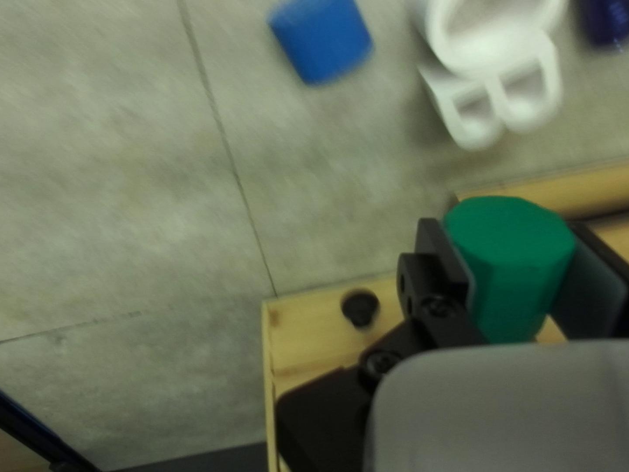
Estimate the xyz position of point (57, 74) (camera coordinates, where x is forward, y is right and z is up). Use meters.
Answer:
(0.266, -0.149, 0.093)

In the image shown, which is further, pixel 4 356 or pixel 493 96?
pixel 4 356

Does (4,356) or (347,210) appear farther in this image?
(4,356)

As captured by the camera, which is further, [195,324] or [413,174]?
[195,324]

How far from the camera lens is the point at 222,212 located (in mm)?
350

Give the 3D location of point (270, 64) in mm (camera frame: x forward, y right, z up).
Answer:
(278, -26, 102)

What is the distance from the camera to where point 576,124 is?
333mm

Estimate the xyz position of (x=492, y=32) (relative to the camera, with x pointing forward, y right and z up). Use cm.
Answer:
(25.8, 9.7, 11.1)

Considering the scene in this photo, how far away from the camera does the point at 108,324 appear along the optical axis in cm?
42.4

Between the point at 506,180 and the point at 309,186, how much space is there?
15.2cm

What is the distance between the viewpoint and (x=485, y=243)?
5.86 inches

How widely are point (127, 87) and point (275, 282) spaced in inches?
8.01

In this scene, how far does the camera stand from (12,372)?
45.2cm

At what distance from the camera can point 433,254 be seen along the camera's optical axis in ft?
0.453

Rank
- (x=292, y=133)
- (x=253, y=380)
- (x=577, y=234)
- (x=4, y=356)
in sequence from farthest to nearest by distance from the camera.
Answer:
(x=253, y=380)
(x=4, y=356)
(x=292, y=133)
(x=577, y=234)

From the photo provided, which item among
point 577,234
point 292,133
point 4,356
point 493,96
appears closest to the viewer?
point 577,234

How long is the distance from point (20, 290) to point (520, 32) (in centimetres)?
40.5

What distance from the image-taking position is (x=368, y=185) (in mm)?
349

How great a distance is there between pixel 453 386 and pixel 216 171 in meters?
0.274

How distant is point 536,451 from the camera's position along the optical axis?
0.065 meters

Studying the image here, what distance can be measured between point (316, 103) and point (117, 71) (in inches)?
4.72

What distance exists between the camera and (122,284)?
39.1cm

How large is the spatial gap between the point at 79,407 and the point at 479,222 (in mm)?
515
